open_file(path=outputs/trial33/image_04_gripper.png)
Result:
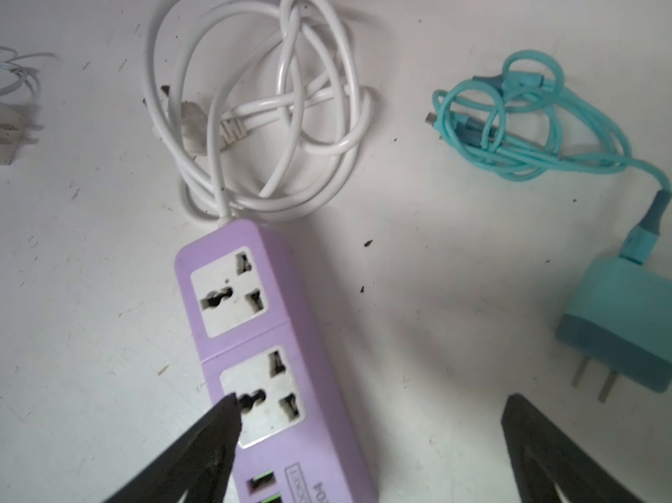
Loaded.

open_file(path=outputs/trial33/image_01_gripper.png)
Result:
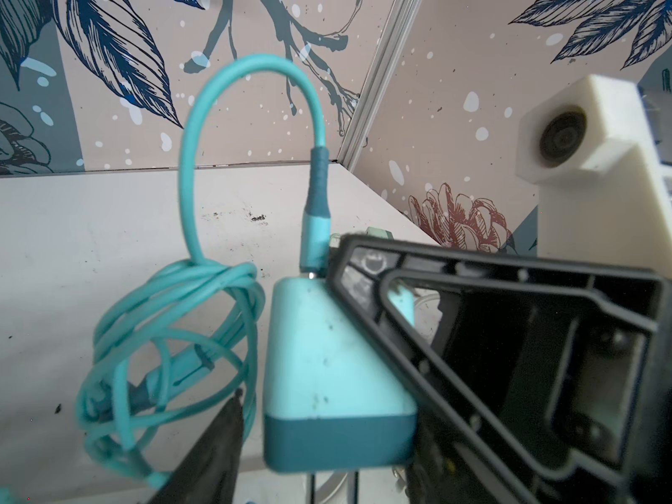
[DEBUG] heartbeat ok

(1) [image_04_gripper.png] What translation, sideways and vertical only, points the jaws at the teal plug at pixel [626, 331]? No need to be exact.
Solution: Right: 113 millimeters; up: 0 millimeters
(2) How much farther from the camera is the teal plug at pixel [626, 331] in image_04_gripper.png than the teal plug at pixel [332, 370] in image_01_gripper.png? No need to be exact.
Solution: 56 millimeters
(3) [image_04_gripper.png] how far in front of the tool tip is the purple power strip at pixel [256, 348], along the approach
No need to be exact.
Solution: 39 millimeters
